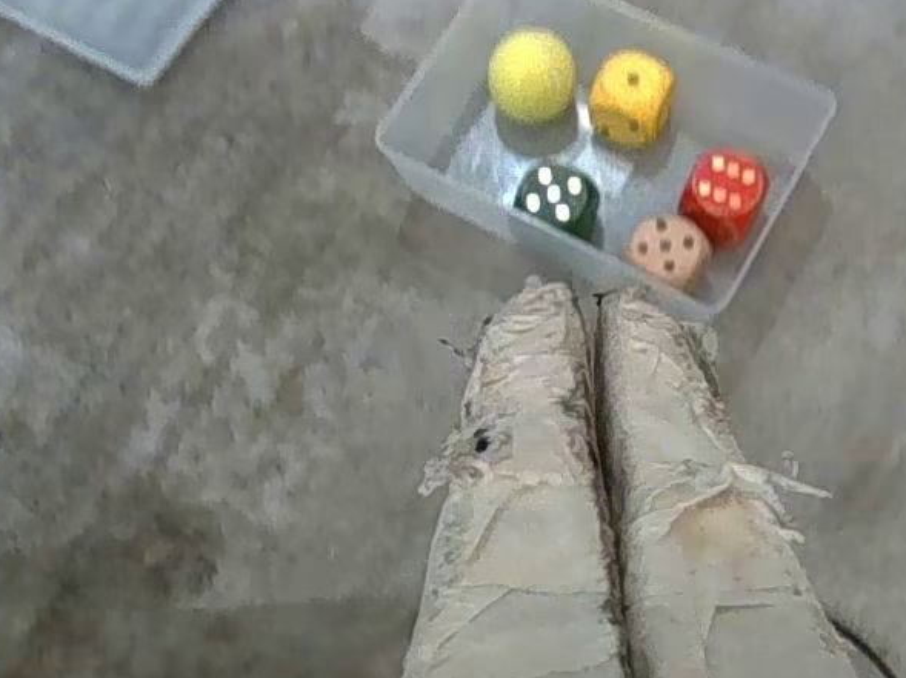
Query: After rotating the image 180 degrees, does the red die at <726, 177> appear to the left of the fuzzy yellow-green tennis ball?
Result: yes
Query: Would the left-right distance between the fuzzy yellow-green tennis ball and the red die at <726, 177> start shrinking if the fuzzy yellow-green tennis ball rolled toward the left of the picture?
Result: no
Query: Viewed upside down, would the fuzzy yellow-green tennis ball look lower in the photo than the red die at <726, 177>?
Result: yes
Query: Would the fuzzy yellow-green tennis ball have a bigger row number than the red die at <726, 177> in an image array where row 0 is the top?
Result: no
